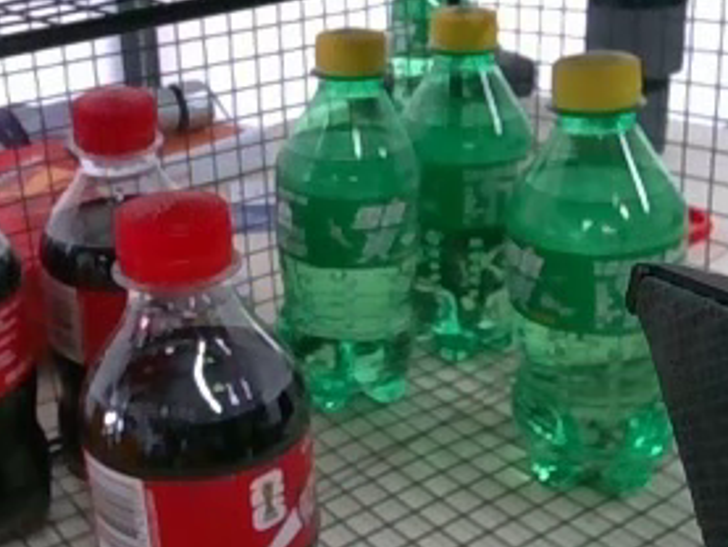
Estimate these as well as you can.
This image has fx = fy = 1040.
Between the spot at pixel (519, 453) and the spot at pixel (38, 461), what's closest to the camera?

the spot at pixel (38, 461)

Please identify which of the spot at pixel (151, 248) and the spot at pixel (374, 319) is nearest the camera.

the spot at pixel (151, 248)

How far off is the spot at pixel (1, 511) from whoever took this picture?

351 millimetres

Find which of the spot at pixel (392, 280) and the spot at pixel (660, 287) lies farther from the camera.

the spot at pixel (392, 280)

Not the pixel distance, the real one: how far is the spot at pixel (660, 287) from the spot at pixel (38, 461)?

300 millimetres

